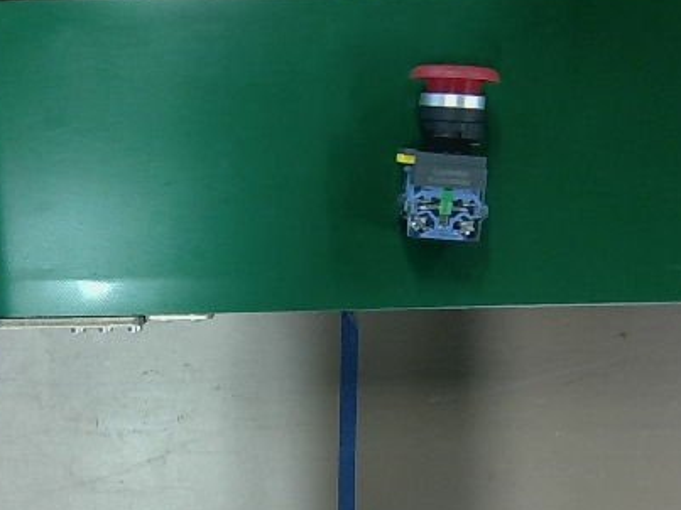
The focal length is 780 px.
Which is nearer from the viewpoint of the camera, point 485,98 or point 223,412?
point 485,98

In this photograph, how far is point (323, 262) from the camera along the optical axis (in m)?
0.385

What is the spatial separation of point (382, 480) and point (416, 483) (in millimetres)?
21

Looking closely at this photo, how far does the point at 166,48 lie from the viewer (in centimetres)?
36.9

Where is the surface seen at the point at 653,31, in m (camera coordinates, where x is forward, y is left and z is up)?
(0.386, -0.145, 0.104)

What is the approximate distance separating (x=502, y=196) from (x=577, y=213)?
37 mm

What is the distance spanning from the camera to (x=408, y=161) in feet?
1.222

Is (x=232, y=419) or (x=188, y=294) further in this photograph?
(x=232, y=419)

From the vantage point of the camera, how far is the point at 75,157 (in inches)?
14.61

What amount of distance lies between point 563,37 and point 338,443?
253mm

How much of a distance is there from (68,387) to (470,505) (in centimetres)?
25.3

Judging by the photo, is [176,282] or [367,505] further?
[367,505]

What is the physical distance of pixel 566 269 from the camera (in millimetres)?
395

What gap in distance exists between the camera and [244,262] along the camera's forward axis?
382 millimetres

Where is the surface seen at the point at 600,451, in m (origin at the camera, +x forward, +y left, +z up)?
(0.481, -0.157, -0.119)

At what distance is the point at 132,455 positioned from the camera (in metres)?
0.458

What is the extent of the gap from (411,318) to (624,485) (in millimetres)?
168

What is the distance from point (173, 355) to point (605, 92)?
26.9cm

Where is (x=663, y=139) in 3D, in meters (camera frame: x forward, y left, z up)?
(0.392, -0.153, 0.055)

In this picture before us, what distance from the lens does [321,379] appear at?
0.462 m

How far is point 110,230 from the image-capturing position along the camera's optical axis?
37.6 cm
